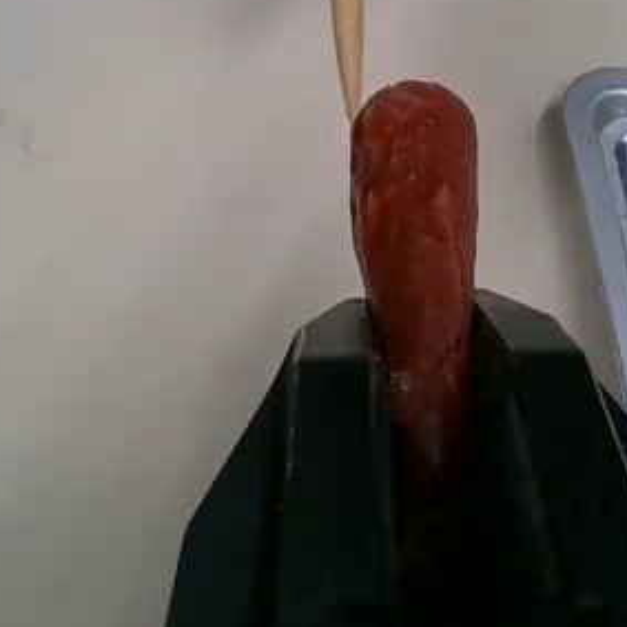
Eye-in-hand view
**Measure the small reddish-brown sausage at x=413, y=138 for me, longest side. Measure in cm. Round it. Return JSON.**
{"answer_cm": 4}

